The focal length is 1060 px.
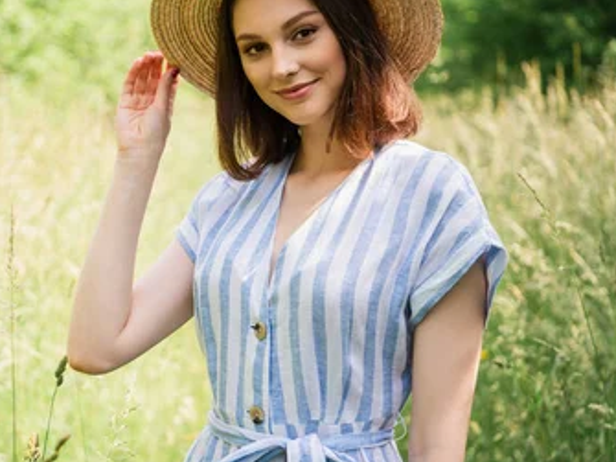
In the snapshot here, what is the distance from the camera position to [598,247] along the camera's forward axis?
9.24 feet

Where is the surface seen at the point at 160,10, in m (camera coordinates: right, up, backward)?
(-0.30, 0.45, -2.14)

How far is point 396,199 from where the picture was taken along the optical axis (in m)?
1.74

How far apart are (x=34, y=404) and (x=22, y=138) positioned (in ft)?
5.45

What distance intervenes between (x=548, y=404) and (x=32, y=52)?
23.7 feet

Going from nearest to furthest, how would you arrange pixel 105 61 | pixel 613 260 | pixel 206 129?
pixel 613 260 → pixel 105 61 → pixel 206 129

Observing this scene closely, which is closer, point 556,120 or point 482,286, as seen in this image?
point 482,286

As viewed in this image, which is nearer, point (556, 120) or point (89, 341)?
point (89, 341)

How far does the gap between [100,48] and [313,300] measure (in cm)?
1011

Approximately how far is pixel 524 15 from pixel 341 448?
11.6m

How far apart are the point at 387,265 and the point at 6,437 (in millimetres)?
1850

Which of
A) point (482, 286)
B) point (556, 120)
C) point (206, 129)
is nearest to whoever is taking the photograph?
point (482, 286)

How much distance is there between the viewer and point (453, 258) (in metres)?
1.65

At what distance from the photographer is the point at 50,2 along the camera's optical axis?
30.6 feet

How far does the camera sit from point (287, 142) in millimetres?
2052

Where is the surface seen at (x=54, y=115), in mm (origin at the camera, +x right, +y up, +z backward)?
(-1722, 787, -7073)

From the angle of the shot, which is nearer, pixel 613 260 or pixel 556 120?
pixel 613 260

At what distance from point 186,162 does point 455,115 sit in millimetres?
2361

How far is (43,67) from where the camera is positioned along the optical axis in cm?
903

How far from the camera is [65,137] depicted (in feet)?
17.6

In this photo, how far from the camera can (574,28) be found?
11.4 meters

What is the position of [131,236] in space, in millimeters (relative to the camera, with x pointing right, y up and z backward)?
(-321, -10, -1909)

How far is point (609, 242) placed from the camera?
335 centimetres
